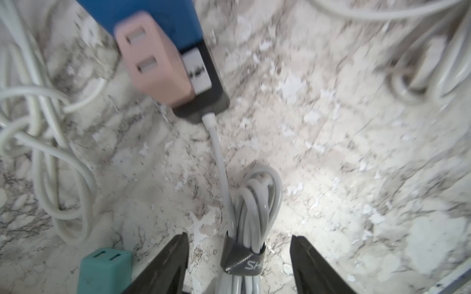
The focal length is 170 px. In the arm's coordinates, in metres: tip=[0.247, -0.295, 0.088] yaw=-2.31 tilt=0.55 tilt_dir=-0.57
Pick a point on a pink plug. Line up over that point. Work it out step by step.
Pink plug: pixel (151, 54)
Going straight down, the gripper lands at: (242, 221)
Error right in the image ≈ -0.051 m
Error up in the image ≈ 0.105 m
Image right, in the arm's axes = (cos(yaw), sin(yaw)) = (cos(-2.31), sin(-2.31)) = (-0.674, -0.739)
Image up, in the arm's axes = (-sin(yaw), cos(yaw)) = (0.739, -0.674)
Move = error right · image right + error up · image up = -0.051 · (-0.674, -0.739) + 0.105 · (0.739, -0.674) = (0.112, -0.033) m
Target = tip + move = (0.247, -0.295) + (0.112, -0.033) = (0.359, -0.328) m
Distance to move = √(0.112² + (-0.033)²) = 0.117 m
Lined up before the move (within 0.02 m)? 0.117 ≥ 0.02, so no
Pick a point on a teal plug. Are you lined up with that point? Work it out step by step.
Teal plug: pixel (105, 266)
Going straight down, the gripper lands at: (242, 221)
Error right in the image ≈ -0.134 m
Error up in the image ≈ -0.050 m
Image right, in the arm's axes = (cos(yaw), sin(yaw)) = (cos(-2.31), sin(-2.31)) = (-0.674, -0.739)
Image up, in the arm's axes = (-sin(yaw), cos(yaw)) = (0.739, -0.674)
Move = error right · image right + error up · image up = -0.134 · (-0.674, -0.739) + (-0.050) · (0.739, -0.674) = (0.053, 0.133) m
Target = tip + move = (0.247, -0.295) + (0.053, 0.133) = (0.300, -0.162) m
Distance to move = √(0.053² + 0.133²) = 0.143 m
Lined up (within 0.02 m)? 0.143 ≥ 0.02, so no
